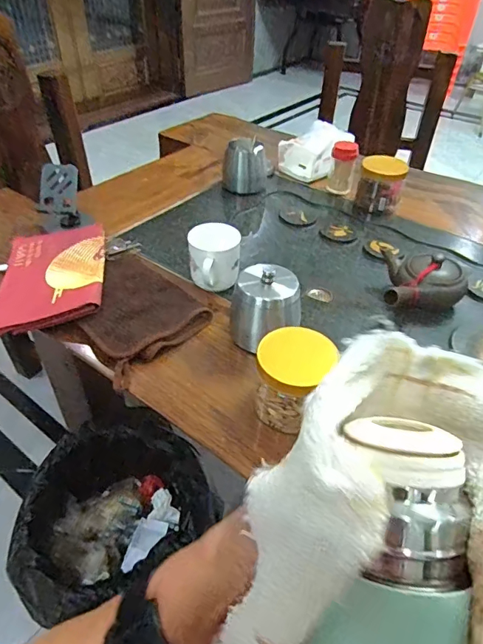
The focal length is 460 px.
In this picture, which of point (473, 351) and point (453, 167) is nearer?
point (473, 351)

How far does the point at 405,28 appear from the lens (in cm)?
142.8

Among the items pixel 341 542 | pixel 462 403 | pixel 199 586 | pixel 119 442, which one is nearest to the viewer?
pixel 341 542

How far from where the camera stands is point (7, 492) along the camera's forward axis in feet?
3.783

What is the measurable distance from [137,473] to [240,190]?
24.39 inches

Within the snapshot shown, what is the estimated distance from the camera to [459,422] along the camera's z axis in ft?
0.645

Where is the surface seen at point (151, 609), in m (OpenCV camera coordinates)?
(-0.049, 0.158, 0.251)

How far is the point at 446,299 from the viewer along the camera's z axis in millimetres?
630

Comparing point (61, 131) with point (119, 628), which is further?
point (61, 131)

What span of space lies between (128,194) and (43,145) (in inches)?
21.61

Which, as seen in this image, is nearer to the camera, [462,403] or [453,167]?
[462,403]

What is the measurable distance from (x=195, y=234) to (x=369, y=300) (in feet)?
0.892

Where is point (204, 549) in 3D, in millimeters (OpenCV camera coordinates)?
(-21, 128, 257)

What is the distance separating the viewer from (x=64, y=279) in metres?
0.622

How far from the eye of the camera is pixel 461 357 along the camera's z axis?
0.205 metres

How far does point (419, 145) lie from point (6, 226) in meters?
1.412

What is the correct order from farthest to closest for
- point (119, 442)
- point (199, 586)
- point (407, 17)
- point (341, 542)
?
1. point (407, 17)
2. point (119, 442)
3. point (199, 586)
4. point (341, 542)

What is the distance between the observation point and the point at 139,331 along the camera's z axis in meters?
0.569

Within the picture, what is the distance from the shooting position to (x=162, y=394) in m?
0.524

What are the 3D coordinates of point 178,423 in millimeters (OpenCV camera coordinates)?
(-69, 112, 502)

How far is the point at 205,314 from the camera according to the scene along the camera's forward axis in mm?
603

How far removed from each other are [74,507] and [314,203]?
759mm

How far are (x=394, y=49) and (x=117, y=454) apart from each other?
1.469m
